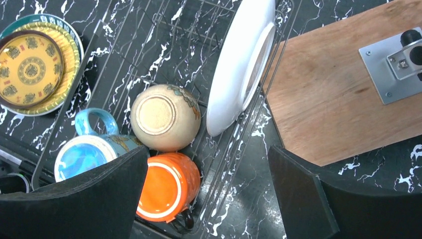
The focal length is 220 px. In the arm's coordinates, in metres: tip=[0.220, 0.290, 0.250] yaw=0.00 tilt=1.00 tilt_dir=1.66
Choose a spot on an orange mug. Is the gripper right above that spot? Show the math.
Orange mug: pixel (166, 186)
Going straight down, the gripper lands at: (226, 148)
Error right in the image ≈ -0.071 m
Error up in the image ≈ -0.048 m
Image right, in the arm's axes = (cos(yaw), sin(yaw)) = (cos(0.00), sin(0.00)) = (1.000, 0.000)
Image up, in the arm's axes = (-sin(yaw), cos(yaw)) = (0.000, 1.000)
Move = error right × image right + error up × image up = -0.071 × (1.000, 0.000) + (-0.048) × (0.000, 1.000) = (-0.071, -0.048) m
Target = tip + move = (0.220, 0.290) + (-0.071, -0.048) = (0.149, 0.242) m
Length of the move = √((-0.071)² + (-0.048)²) = 0.086 m
Lined up (within 0.02 m)? 0.086 ≥ 0.02, so no
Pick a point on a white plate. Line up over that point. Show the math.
White plate: pixel (239, 65)
Going straight down, the gripper lands at: (226, 148)
Error right in the image ≈ 0.023 m
Error up in the image ≈ 0.079 m
Image right, in the arm's axes = (cos(yaw), sin(yaw)) = (cos(0.00), sin(0.00)) = (1.000, 0.000)
Image up, in the arm's axes = (-sin(yaw), cos(yaw)) = (0.000, 1.000)
Move = error right × image right + error up × image up = 0.023 × (1.000, 0.000) + 0.079 × (0.000, 1.000) = (0.023, 0.079) m
Target = tip + move = (0.220, 0.290) + (0.023, 0.079) = (0.243, 0.369) m
Length of the move = √(0.023² + 0.079²) = 0.082 m
Lined up before the move (within 0.02 m)? 0.082 ≥ 0.02, so no
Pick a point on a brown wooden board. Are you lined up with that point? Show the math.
Brown wooden board: pixel (338, 94)
Going straight down, the gripper lands at: (226, 148)
Error right in the image ≈ 0.187 m
Error up in the image ≈ 0.086 m
Image right, in the arm's axes = (cos(yaw), sin(yaw)) = (cos(0.00), sin(0.00)) = (1.000, 0.000)
Image up, in the arm's axes = (-sin(yaw), cos(yaw)) = (0.000, 1.000)
Move = error right × image right + error up × image up = 0.187 × (1.000, 0.000) + 0.086 × (0.000, 1.000) = (0.187, 0.086) m
Target = tip + move = (0.220, 0.290) + (0.187, 0.086) = (0.407, 0.376) m
Length of the move = √(0.187² + 0.086²) = 0.206 m
Lined up (within 0.02 m)? 0.206 ≥ 0.02, so no
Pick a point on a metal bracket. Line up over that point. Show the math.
Metal bracket: pixel (393, 59)
Going straight down, the gripper lands at: (226, 148)
Error right in the image ≈ 0.269 m
Error up in the image ≈ 0.137 m
Image right, in the arm's axes = (cos(yaw), sin(yaw)) = (cos(0.00), sin(0.00)) = (1.000, 0.000)
Image up, in the arm's axes = (-sin(yaw), cos(yaw)) = (0.000, 1.000)
Move = error right × image right + error up × image up = 0.269 × (1.000, 0.000) + 0.137 × (0.000, 1.000) = (0.269, 0.137) m
Target = tip + move = (0.220, 0.290) + (0.269, 0.137) = (0.489, 0.427) m
Length of the move = √(0.269² + 0.137²) = 0.302 m
Lined up before the move (within 0.02 m)? 0.302 ≥ 0.02, so no
